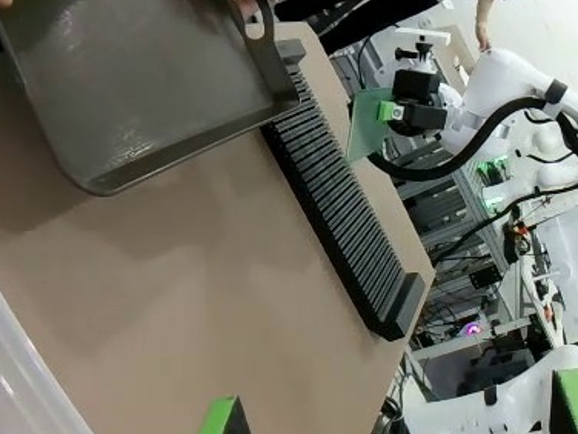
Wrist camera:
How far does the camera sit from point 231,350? The depth is 564 millimeters.
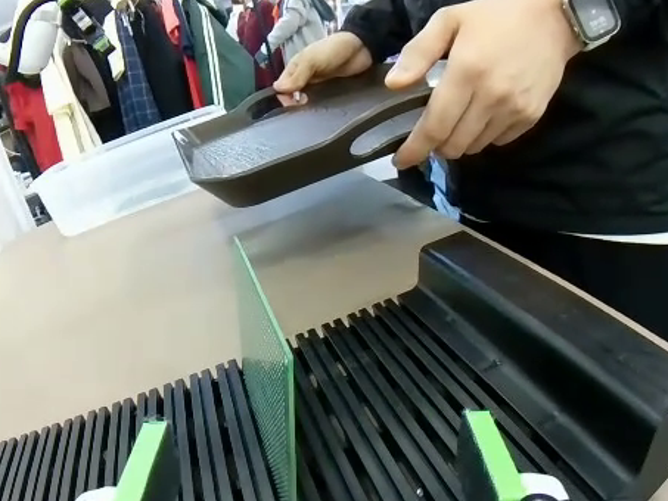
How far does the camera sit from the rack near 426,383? The depth is 229 millimeters.
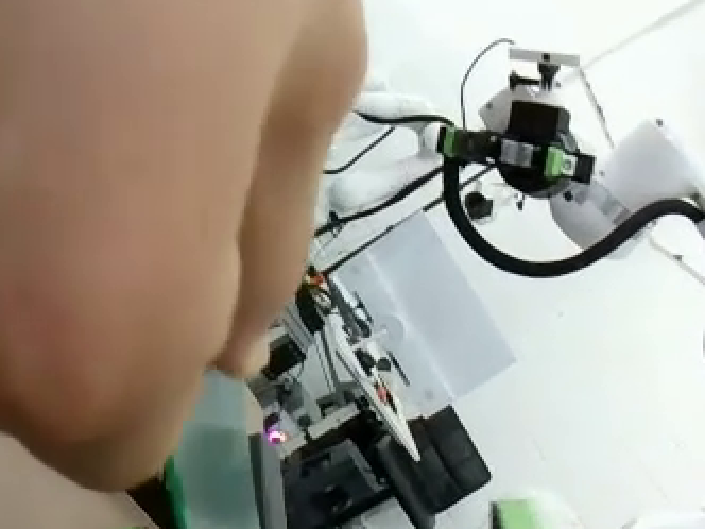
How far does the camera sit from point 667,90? The depth is 4281 millimeters.
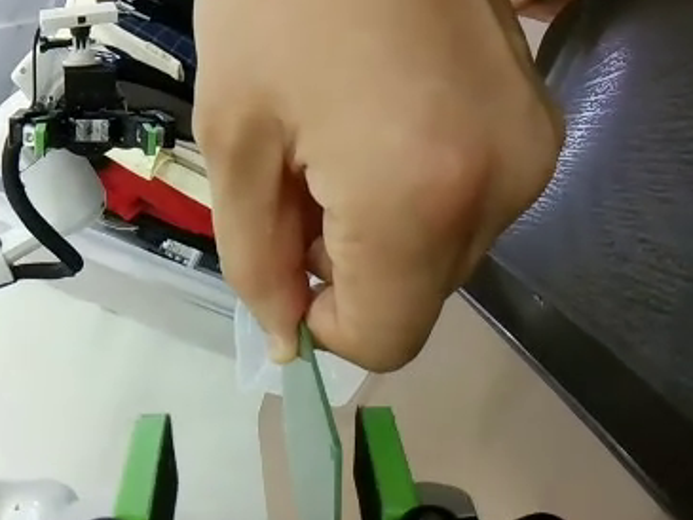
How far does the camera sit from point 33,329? The depth is 1751 millimeters.
